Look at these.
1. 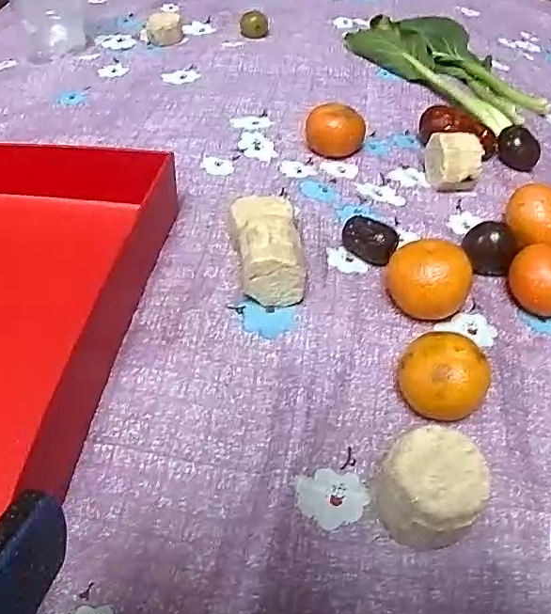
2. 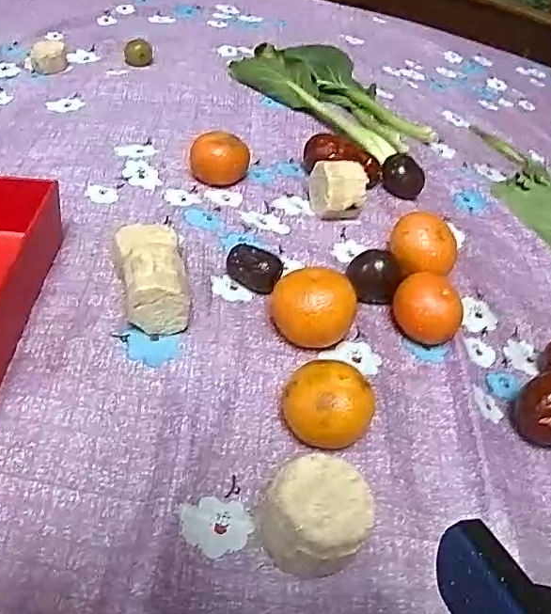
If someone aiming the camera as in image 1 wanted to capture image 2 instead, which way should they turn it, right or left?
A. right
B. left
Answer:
A.
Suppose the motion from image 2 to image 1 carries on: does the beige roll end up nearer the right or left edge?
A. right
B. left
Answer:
A.
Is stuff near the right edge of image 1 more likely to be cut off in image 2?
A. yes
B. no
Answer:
B.
